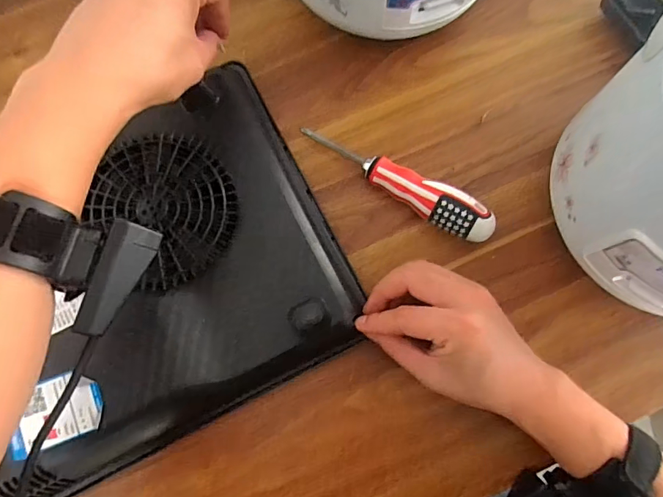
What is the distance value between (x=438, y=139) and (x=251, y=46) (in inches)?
7.60

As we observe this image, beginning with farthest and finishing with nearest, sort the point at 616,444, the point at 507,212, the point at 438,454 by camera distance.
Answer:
1. the point at 507,212
2. the point at 438,454
3. the point at 616,444

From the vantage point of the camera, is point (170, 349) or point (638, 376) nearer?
point (170, 349)

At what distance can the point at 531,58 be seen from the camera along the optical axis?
0.427 metres

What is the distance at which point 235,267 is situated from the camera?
1.142 ft

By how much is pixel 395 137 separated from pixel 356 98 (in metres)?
0.053

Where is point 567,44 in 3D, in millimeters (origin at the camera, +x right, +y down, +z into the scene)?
(229, -198, 429)

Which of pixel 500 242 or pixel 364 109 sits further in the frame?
pixel 364 109

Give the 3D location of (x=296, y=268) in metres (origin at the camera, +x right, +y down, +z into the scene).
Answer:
(-0.026, 0.015, 0.351)

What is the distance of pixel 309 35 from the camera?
435 mm

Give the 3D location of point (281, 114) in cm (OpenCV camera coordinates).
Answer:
(-4.5, -12.1, 41.3)

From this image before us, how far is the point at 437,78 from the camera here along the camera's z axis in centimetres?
42.2

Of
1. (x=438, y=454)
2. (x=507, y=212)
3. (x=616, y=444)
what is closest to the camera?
(x=616, y=444)

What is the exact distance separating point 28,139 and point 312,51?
0.900ft

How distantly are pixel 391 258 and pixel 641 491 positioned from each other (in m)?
0.235

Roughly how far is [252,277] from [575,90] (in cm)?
34.2

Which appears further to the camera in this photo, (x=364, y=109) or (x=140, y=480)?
(x=364, y=109)

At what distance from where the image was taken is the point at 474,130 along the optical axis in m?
0.409

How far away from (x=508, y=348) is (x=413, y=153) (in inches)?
7.54

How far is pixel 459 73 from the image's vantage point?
423 mm

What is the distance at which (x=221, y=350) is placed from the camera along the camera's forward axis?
33.6 cm

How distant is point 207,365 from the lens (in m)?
0.332

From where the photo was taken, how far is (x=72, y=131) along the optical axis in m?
0.241
